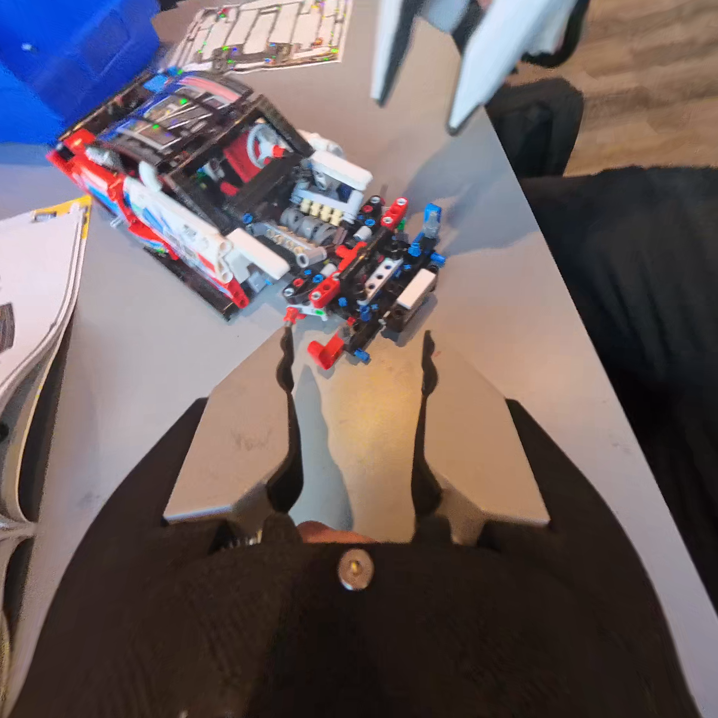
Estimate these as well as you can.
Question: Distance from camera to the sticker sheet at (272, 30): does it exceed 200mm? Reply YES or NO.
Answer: YES

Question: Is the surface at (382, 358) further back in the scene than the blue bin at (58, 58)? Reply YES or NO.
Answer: NO

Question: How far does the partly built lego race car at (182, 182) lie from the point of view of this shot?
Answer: Approximately 155mm

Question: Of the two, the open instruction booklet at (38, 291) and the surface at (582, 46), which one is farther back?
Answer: The surface at (582, 46)

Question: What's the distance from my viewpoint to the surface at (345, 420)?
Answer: Approximately 163mm

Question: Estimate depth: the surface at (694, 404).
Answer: Approximately 254mm

